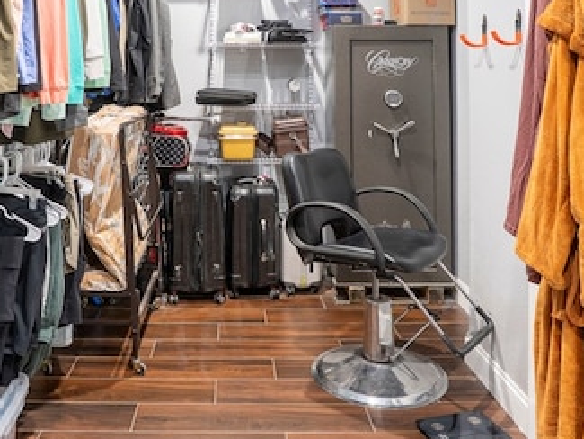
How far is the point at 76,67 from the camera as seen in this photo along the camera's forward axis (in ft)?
6.88

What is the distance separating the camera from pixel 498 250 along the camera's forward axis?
2932mm

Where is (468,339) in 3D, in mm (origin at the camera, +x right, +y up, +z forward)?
(789, -541, 3337)

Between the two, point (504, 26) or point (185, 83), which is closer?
point (504, 26)

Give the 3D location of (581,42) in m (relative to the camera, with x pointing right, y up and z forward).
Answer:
(0.71, 0.44, 1.81)

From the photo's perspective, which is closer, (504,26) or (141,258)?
(504,26)

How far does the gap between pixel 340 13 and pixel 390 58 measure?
464 millimetres

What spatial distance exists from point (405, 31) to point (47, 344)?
273cm

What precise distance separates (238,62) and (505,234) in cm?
236

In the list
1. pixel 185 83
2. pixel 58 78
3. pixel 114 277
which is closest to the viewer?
pixel 58 78

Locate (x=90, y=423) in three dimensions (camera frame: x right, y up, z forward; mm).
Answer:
(-771, -781, 2623)

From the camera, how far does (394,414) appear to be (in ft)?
9.25

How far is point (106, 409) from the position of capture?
9.00 feet

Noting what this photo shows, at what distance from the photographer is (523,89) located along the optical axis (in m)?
2.18

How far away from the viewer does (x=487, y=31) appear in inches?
115

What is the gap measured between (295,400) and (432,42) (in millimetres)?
2278

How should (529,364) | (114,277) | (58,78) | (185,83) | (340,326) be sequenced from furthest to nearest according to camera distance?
(185,83), (340,326), (114,277), (529,364), (58,78)

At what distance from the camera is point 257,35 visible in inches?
169

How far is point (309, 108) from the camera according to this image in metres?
4.57

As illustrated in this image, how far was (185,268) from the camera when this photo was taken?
4.13 metres

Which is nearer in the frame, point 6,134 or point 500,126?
point 6,134

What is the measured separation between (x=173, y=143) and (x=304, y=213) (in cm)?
143

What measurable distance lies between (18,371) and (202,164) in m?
2.44
